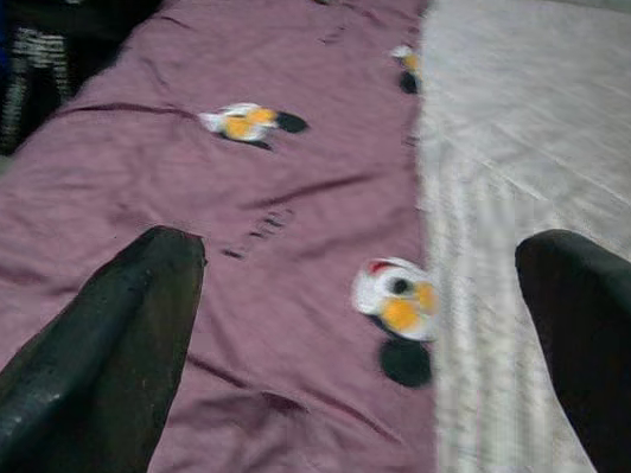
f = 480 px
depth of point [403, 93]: 69.9 cm
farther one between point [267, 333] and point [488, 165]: Point [488, 165]
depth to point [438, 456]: 37.9 cm
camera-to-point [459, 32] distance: 92.7 cm
